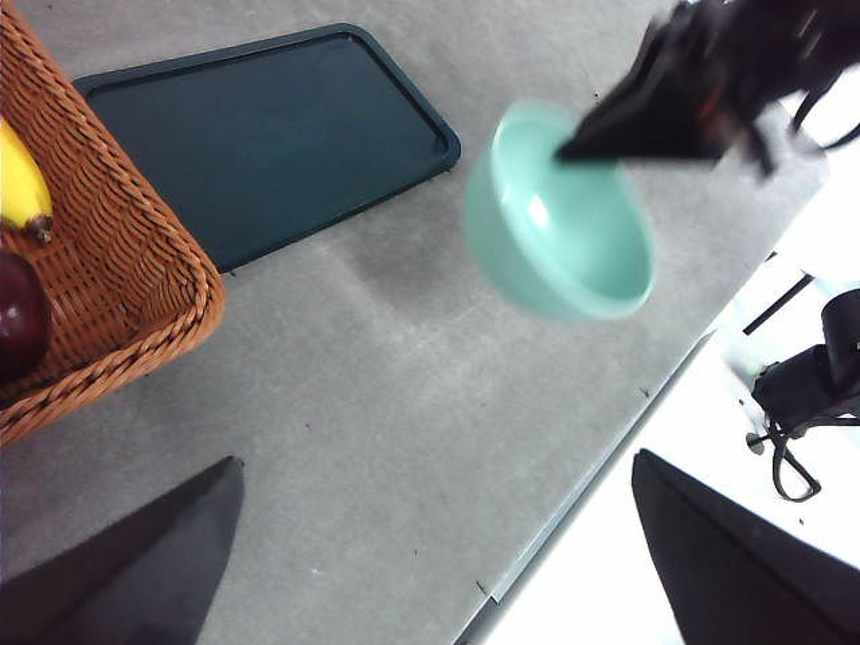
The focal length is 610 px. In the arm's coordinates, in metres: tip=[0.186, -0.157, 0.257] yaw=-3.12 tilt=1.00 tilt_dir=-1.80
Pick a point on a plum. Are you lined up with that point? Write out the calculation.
Plum: at (16, 316)
Going straight down, the gripper lands at: (273, 632)
Offset right in the picture ≈ -0.140 m
Offset up in the picture ≈ 0.111 m
Picture right, in the arm's axes = (cos(yaw), sin(yaw)) = (cos(-3.12), sin(-3.12)) = (-1.000, -0.022)
Picture up, in the arm's axes = (-sin(yaw), cos(yaw)) = (0.022, -1.000)
Move = offset right × picture right + offset up × picture up = -0.140 × (-1.000, -0.022) + 0.111 × (0.022, -1.000) = (0.142, -0.108) m
Target = tip + move = (0.186, -0.157) + (0.142, -0.108) = (0.328, -0.265) m
Distance to move = √(0.142² + (-0.108)²) = 0.178 m
Lined up (within 0.02 m)? 0.178 ≥ 0.02, so no
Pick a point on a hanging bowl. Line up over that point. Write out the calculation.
Hanging bowl: at (558, 217)
Going straight down, the gripper lands at: (273, 632)
Offset right in the picture ≈ 0.136 m
Offset up in the picture ≈ 0.243 m
Picture right, in the arm's axes = (cos(yaw), sin(yaw)) = (cos(-3.12), sin(-3.12)) = (-1.000, -0.022)
Picture up, in the arm's axes = (-sin(yaw), cos(yaw)) = (0.022, -1.000)
Move = offset right × picture right + offset up × picture up = 0.136 × (-1.000, -0.022) + 0.243 × (0.022, -1.000) = (-0.131, -0.246) m
Target = tip + move = (0.186, -0.157) + (-0.131, -0.246) = (0.055, -0.403) m
Distance to move = √((-0.131)² + (-0.246)²) = 0.279 m
Already lined up (within 0.02 m)? 0.279 ≥ 0.02, so no
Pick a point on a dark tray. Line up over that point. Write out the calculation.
Dark tray: at (270, 135)
Going straight down, the gripper lands at: (273, 632)
Offset right in the picture ≈ -0.055 m
Offset up in the picture ≈ 0.327 m
Picture right, in the arm's axes = (cos(yaw), sin(yaw)) = (cos(-3.12), sin(-3.12)) = (-1.000, -0.022)
Picture up, in the arm's axes = (-sin(yaw), cos(yaw)) = (0.022, -1.000)
Move = offset right × picture right + offset up × picture up = -0.055 × (-1.000, -0.022) + 0.327 × (0.022, -1.000) = (0.062, -0.326) m
Target = tip + move = (0.186, -0.157) + (0.062, -0.326) = (0.248, -0.483) m
Distance to move = √(0.062² + (-0.326)²) = 0.332 m
Already lined up (within 0.02 m)? 0.332 ≥ 0.02, so no
